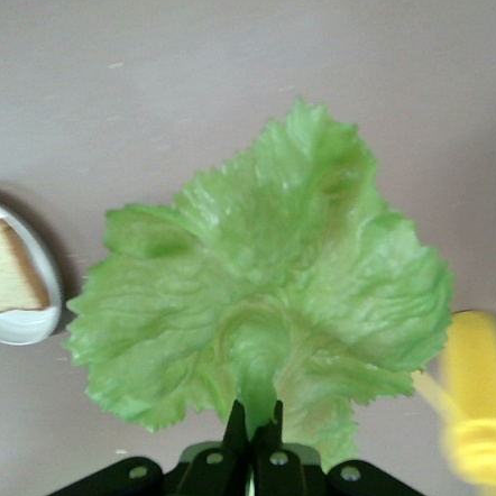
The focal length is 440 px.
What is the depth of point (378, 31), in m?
0.315
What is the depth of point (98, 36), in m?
0.378
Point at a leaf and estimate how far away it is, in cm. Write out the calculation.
Position in the image: (264, 300)
Opposite edges: (101, 408), (413, 228)
Apparent span = √((413 − 101)² + (408 − 228)²) = 360 px
Real span ≈ 13.2 cm
Distance from the camera = focal length × real span / apparent span = 440 × 13.2 / 360 = 16.1 cm
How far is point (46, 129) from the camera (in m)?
0.434
